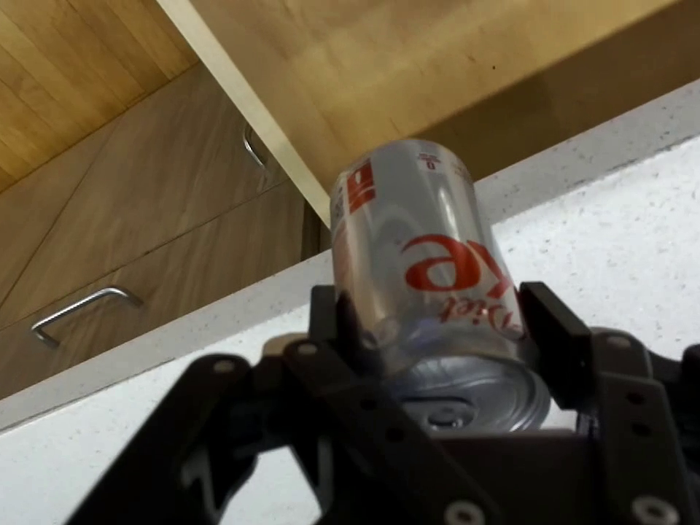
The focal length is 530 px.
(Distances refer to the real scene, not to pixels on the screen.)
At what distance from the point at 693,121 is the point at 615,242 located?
2.26 inches

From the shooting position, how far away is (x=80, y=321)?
0.477 m

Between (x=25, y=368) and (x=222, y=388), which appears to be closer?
(x=222, y=388)

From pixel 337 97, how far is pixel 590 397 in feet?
0.960

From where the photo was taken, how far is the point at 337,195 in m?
0.196

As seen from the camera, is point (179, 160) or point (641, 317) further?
point (179, 160)

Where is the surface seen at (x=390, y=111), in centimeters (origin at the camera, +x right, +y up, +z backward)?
(2.7, 10.3, -36.6)

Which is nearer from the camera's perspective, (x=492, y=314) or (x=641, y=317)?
(x=492, y=314)

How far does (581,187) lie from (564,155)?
2.5 cm

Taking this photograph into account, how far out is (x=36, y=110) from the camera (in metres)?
1.088

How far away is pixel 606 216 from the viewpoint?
0.775 feet

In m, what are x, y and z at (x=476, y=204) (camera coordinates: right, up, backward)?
(0.042, 0.019, -0.178)

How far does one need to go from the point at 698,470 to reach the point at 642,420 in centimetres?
4.0

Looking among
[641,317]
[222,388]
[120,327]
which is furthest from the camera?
[120,327]

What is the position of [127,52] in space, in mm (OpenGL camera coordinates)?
(-428, 404, -1014)

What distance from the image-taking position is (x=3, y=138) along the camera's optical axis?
112.8 cm

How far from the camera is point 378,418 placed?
0.094 m

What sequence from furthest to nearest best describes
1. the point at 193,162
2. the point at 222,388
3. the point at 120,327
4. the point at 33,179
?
the point at 33,179 → the point at 193,162 → the point at 120,327 → the point at 222,388

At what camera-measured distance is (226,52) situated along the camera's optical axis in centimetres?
25.0

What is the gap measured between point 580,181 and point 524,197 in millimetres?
24

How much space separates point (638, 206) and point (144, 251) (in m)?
0.432

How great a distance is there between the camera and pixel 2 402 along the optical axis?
36.2 centimetres

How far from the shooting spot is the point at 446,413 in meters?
0.139
